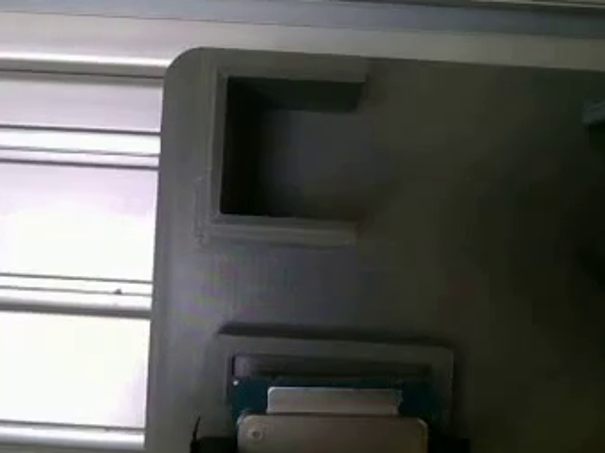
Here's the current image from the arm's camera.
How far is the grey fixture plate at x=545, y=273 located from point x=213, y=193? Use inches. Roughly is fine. around 4 in
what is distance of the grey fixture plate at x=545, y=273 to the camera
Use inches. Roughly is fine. around 7 in
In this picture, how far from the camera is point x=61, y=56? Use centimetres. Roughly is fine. around 18 cm
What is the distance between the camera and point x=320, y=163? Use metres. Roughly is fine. around 0.18 m
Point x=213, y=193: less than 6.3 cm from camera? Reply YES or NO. NO
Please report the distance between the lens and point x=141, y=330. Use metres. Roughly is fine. around 0.19 m
